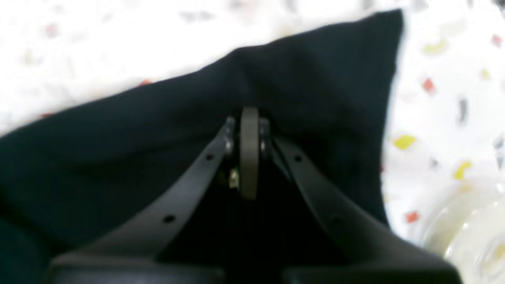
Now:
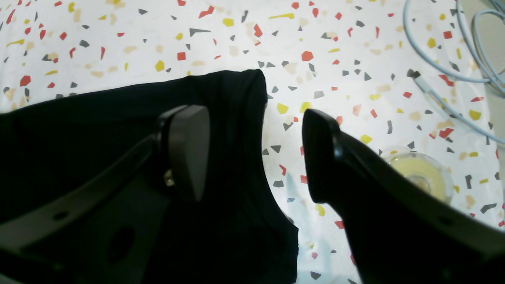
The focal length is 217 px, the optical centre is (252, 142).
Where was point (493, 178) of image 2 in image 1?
out of view
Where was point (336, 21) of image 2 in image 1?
out of view
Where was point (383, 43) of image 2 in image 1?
out of view
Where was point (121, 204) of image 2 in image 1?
on the gripper
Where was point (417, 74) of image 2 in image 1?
out of view
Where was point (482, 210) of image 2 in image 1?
out of view
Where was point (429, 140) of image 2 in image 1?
out of view
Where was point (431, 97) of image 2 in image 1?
out of view
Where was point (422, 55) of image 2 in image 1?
out of view
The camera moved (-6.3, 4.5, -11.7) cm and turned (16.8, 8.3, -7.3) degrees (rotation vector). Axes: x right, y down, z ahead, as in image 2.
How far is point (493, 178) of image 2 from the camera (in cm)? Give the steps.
Same point in image 1: out of view, so can't triangulate
Depth ≈ 23.4 cm
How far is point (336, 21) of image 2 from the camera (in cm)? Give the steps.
Same point in image 1: out of view, so can't triangulate
Depth ≈ 25.1 cm
